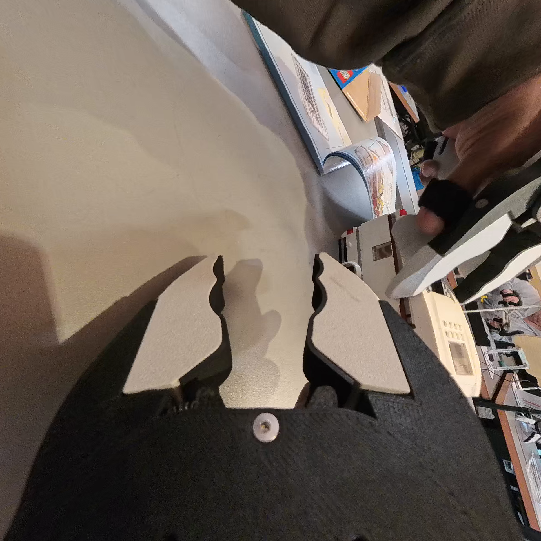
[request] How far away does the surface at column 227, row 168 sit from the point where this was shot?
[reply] It's 18.3 centimeters away.
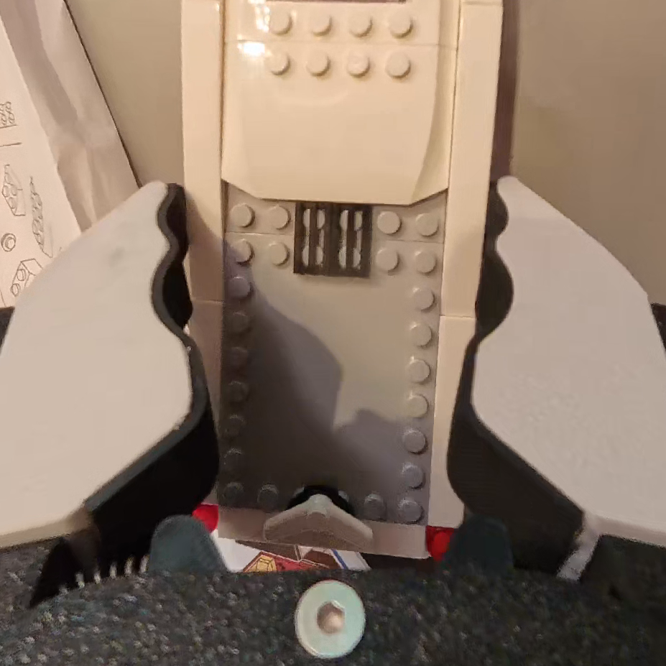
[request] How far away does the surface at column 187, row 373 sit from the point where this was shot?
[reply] It's 8.0 centimeters away.
